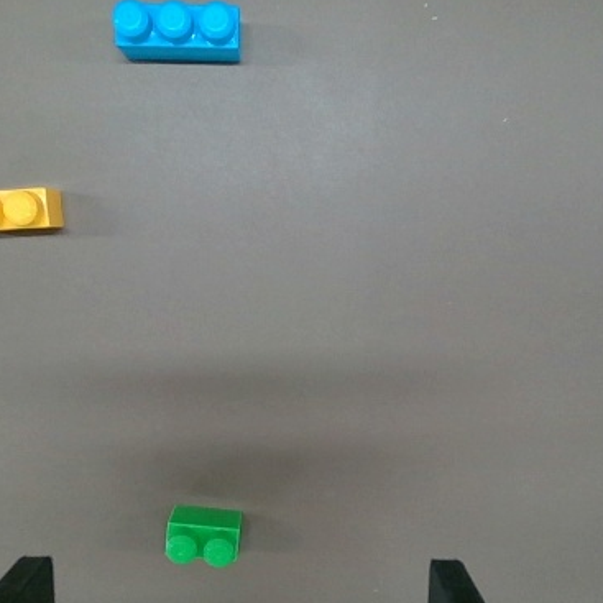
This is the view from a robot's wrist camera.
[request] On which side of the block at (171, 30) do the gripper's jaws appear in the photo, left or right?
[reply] right
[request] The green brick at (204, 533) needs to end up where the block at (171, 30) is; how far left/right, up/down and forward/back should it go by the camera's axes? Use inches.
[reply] left: 0.6 inches, up: 15.7 inches, back: 3.3 inches
